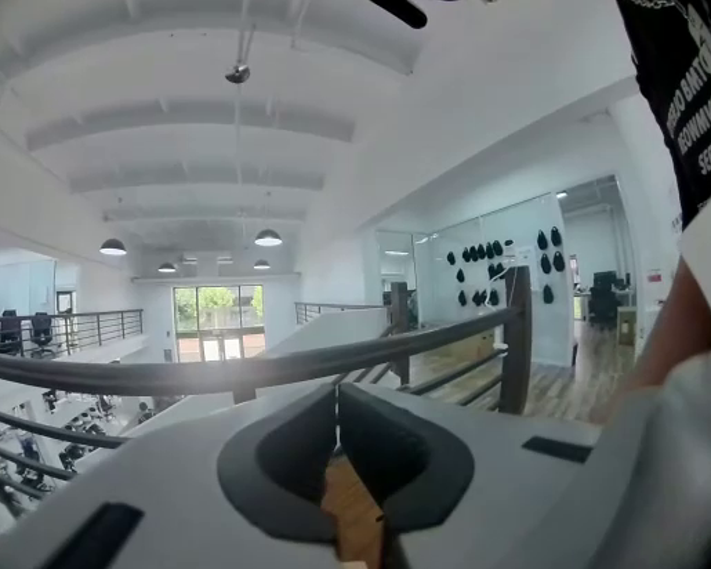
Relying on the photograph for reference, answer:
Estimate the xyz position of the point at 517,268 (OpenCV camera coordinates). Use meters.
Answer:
(1.057, -0.101, 1.201)

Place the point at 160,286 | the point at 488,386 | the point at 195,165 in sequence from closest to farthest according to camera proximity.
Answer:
1. the point at 488,386
2. the point at 195,165
3. the point at 160,286

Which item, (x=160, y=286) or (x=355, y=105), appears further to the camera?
(x=160, y=286)

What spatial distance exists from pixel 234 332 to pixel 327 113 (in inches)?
239.41

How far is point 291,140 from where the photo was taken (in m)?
2.86

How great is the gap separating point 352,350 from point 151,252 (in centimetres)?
742.2

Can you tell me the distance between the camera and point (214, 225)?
15.534ft

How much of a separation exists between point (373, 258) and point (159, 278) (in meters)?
6.29

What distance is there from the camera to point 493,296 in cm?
305.5

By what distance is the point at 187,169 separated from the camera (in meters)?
2.81

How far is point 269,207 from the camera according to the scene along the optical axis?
4.84 meters

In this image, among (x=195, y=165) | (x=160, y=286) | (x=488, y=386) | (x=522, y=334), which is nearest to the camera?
(x=488, y=386)

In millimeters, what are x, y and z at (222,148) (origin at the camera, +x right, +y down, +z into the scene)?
(-2146, -2284, 2675)

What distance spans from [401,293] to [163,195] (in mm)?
5047

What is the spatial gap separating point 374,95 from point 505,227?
103.30 inches

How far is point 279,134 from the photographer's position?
8.768 feet

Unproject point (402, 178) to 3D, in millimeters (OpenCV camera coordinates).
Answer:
(523, -1139, 2108)

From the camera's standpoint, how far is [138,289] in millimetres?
4632

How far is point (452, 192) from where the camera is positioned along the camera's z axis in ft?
9.38

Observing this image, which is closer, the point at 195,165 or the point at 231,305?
the point at 195,165

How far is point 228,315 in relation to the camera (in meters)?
5.62

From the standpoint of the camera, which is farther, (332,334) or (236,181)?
(236,181)

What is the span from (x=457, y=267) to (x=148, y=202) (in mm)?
6618
